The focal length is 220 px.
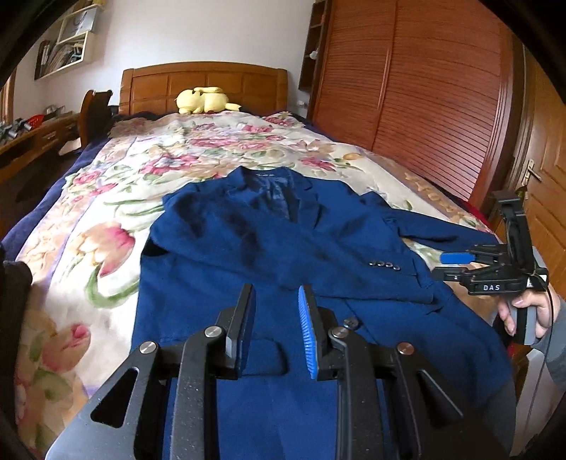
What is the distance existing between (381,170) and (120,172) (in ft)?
2.976

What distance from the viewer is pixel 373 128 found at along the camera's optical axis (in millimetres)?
1039

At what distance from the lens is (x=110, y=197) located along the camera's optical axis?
1.356 ft

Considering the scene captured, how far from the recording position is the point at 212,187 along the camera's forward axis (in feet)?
1.502

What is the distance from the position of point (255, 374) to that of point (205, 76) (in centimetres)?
187.4

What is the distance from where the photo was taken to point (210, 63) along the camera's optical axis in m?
1.262

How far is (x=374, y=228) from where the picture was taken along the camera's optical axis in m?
0.399

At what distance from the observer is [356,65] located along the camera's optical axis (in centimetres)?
100.1

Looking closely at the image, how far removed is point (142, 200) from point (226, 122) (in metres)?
1.035

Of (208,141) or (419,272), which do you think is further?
(208,141)

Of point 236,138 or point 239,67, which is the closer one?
point 236,138

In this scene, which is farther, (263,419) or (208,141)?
(208,141)

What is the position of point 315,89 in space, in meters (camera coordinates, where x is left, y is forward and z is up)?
(-0.287, 1.387, 1.147)

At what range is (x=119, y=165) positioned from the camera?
602mm

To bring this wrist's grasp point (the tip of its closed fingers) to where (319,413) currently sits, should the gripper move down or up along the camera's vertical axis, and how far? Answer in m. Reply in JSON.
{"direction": "down", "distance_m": 0.109}

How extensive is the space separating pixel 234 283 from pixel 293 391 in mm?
147

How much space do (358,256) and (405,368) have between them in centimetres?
30.2

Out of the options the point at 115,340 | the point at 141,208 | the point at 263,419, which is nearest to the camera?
the point at 263,419

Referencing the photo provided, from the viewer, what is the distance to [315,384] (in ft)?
0.536

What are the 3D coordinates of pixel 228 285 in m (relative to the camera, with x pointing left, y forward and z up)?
(0.060, 0.258, -0.057)

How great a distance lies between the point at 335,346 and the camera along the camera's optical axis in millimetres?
73

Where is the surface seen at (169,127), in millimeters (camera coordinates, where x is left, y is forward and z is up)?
(639, 1060, 656)

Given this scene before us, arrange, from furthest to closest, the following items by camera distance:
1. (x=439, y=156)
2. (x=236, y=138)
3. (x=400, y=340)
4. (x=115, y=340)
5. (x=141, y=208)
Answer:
(x=236, y=138), (x=439, y=156), (x=141, y=208), (x=400, y=340), (x=115, y=340)

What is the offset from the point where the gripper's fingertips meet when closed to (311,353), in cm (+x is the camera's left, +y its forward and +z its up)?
(-1.3, -5.7, -0.8)

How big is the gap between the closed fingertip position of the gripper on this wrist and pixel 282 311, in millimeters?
117

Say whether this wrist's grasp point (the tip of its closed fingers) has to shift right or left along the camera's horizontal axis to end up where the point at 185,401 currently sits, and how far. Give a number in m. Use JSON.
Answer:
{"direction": "left", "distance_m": 0.025}

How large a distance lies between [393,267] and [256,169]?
1.514ft
